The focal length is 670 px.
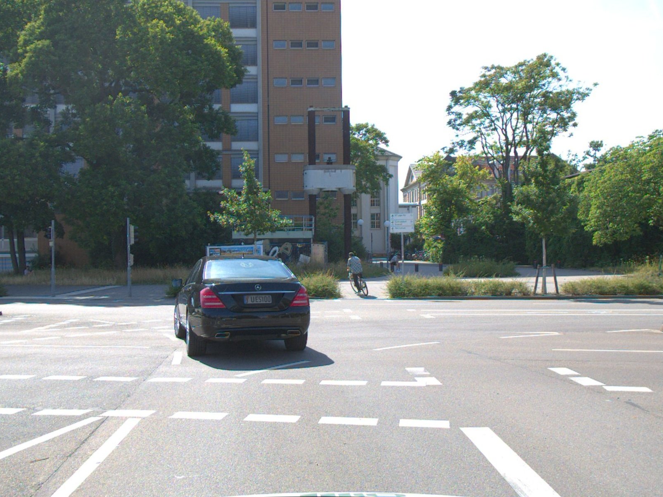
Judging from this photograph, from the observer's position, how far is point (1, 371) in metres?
9.20

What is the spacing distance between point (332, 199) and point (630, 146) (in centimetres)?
2513

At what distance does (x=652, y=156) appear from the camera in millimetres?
32212

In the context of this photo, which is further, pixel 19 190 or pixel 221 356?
pixel 19 190

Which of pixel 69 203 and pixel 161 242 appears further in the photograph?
pixel 161 242

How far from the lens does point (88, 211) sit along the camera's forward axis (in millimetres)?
38192

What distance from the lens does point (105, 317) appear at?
756 inches

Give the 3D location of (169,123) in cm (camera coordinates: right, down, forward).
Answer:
(-1065, -784, 4362)

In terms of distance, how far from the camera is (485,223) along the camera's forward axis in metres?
59.1

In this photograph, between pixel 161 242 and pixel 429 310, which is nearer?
pixel 429 310

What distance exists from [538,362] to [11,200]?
112 ft

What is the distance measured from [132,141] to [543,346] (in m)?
33.4

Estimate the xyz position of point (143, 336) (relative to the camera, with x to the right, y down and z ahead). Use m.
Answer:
(-3.85, 1.73, 13.63)

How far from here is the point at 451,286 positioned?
27433 mm

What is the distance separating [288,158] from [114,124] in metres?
30.3

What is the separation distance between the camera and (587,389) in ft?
23.8

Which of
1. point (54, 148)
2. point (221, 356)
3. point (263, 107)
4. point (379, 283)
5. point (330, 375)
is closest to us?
point (330, 375)

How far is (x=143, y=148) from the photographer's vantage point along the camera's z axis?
42786mm

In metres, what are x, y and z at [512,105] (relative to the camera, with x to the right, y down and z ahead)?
(15.99, -12.04, 59.51)

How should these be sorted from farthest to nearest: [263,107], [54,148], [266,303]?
[263,107]
[54,148]
[266,303]

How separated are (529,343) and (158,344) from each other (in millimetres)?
6582

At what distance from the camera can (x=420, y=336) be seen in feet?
41.3

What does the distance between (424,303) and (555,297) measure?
19.1 feet
